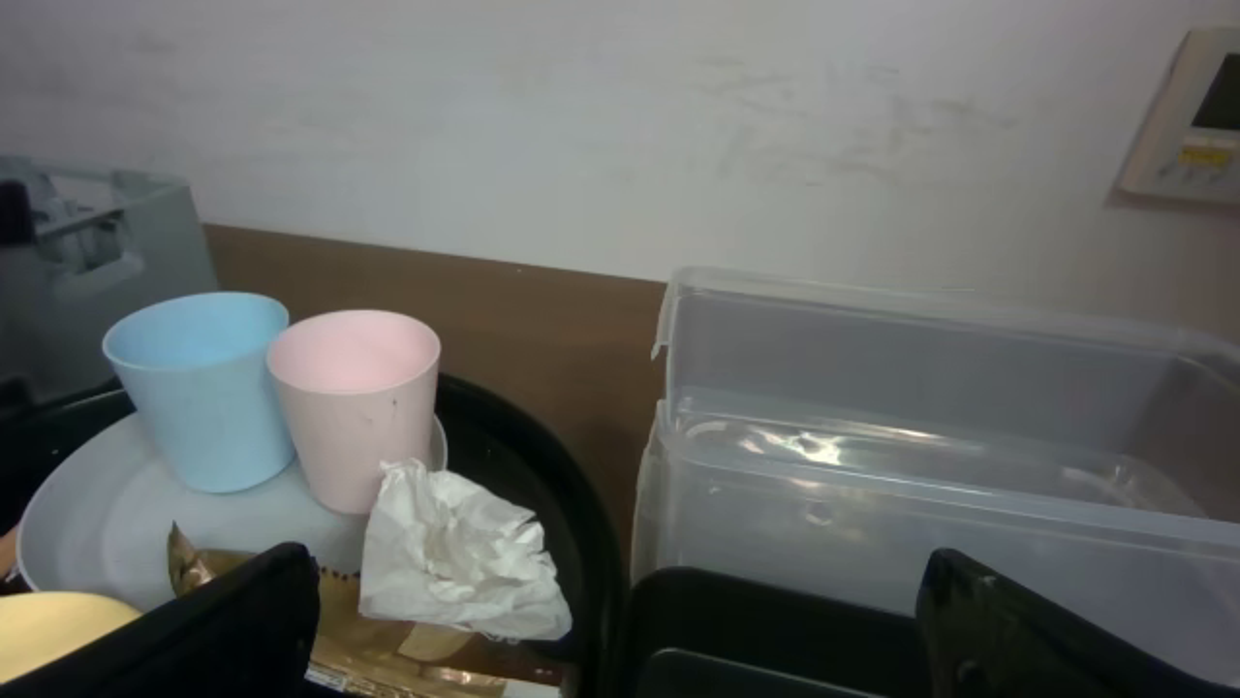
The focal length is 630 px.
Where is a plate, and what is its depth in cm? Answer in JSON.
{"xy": [109, 503], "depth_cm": 30.8}
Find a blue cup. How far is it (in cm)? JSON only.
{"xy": [186, 348], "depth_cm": 31.7}
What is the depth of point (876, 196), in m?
0.560
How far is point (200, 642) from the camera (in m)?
0.069
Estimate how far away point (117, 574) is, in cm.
27.8
